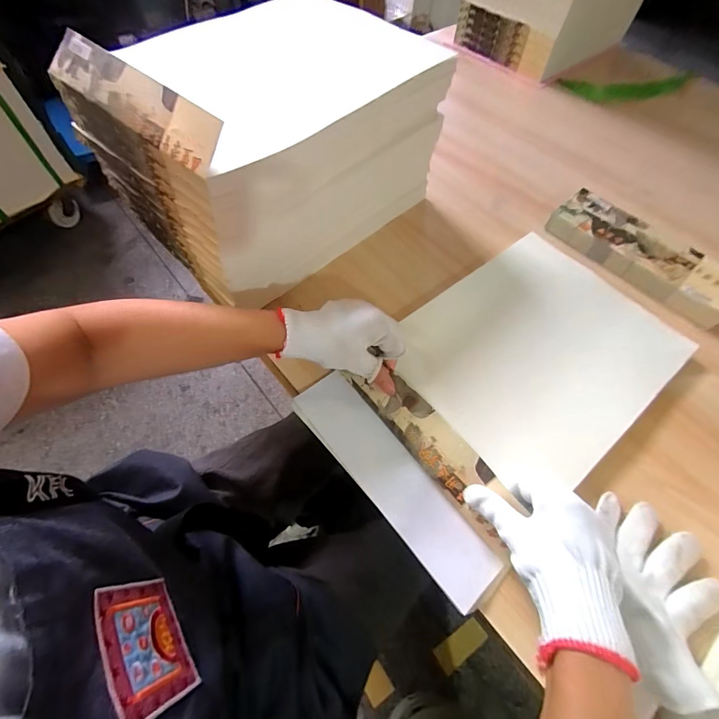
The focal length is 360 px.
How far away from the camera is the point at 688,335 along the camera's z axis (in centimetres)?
46.2

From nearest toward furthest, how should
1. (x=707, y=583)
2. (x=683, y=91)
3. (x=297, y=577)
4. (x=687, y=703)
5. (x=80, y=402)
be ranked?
(x=687, y=703) → (x=707, y=583) → (x=297, y=577) → (x=683, y=91) → (x=80, y=402)

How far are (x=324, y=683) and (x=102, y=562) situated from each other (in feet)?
0.948

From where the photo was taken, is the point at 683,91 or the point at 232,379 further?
the point at 232,379

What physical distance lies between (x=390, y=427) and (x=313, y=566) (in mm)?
254

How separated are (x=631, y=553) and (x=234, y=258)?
1.616ft

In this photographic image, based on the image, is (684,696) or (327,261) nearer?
(684,696)

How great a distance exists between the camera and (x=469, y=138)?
68.9cm

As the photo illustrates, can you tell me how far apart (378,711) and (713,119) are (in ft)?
5.130

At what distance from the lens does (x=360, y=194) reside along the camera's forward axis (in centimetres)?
47.6

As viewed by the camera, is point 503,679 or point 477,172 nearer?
point 477,172

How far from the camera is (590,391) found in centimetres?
41.5

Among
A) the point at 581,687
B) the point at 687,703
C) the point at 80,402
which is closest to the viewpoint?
the point at 581,687

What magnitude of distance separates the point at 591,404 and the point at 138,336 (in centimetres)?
47.7

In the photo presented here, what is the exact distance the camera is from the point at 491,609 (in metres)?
0.321

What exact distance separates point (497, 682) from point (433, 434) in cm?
96.7

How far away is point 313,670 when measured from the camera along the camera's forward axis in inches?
15.12

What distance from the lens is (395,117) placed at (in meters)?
0.420

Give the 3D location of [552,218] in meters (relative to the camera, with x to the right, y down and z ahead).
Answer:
(0.302, -0.221, 0.558)

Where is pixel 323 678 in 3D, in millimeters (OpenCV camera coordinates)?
(-39, 346, 386)

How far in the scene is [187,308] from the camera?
0.344 meters

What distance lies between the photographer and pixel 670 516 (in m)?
0.368

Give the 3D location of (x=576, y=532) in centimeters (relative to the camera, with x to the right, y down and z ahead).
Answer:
(16.1, 12.9, 26.6)
